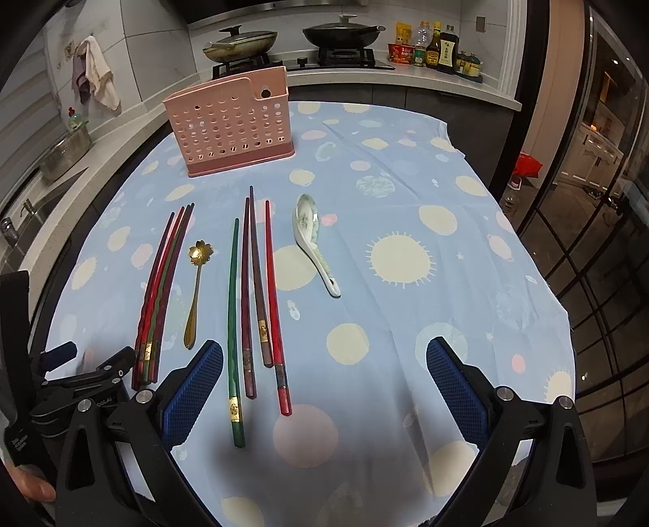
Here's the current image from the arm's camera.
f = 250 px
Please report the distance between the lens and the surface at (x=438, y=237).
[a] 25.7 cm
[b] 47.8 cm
[a] 25.7 cm
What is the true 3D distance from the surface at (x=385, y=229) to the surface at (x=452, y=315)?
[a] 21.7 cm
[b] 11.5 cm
[b] 11.5 cm
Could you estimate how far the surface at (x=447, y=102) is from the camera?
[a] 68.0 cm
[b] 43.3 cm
[a] 68.0 cm
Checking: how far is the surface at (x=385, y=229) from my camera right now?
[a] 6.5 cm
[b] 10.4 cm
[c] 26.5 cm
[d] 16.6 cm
[c] 26.5 cm
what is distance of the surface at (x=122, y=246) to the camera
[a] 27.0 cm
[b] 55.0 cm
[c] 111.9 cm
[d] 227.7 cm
[a] 27.0 cm
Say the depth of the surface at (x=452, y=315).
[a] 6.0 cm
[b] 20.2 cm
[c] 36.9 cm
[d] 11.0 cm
[b] 20.2 cm
